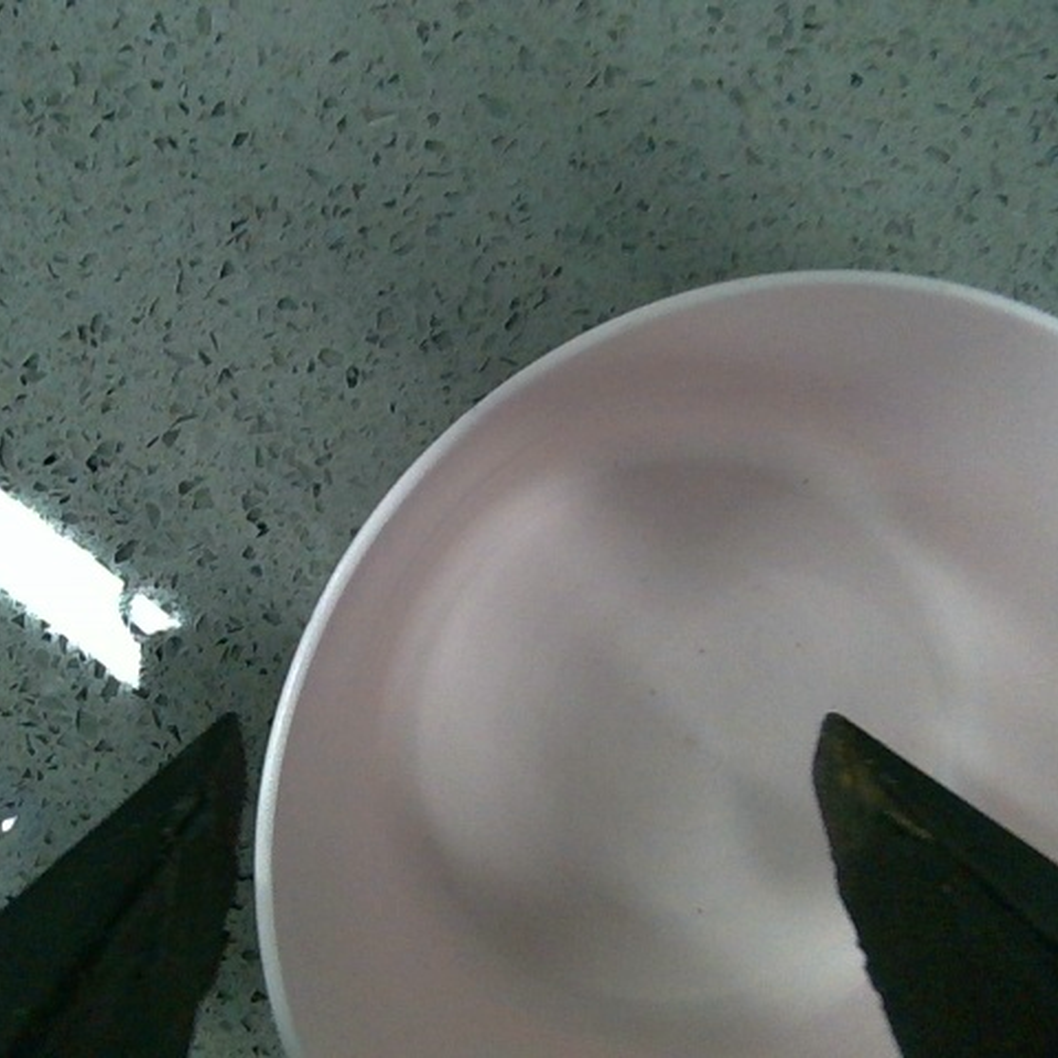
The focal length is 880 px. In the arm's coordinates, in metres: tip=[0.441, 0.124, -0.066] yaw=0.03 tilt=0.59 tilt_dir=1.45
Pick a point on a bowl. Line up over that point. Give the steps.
Bowl: pixel (395, 512)
Going straight down, the gripper lands at: (473, 702)
Error right in the picture ≈ -0.014 m
Error up in the picture ≈ 0.024 m
Picture right, in the arm's axes = (cos(yaw), sin(yaw)) = (cos(0.03), sin(0.03)) = (1.000, 0.030)
Picture up, in the arm's axes = (-sin(yaw), cos(yaw)) = (-0.030, 1.000)
Move = error right · picture right + error up · picture up = -0.014 · (1.000, 0.030) + 0.024 · (-0.030, 1.000) = (-0.015, 0.024) m
New position = tip + move = (0.441, 0.124) + (-0.015, 0.024) = (0.426, 0.148) m
Distance to move = √((-0.015)² + 0.024²) = 0.028 m
Lined up already (within 0.02 m)? 0.028 ≥ 0.02, so no
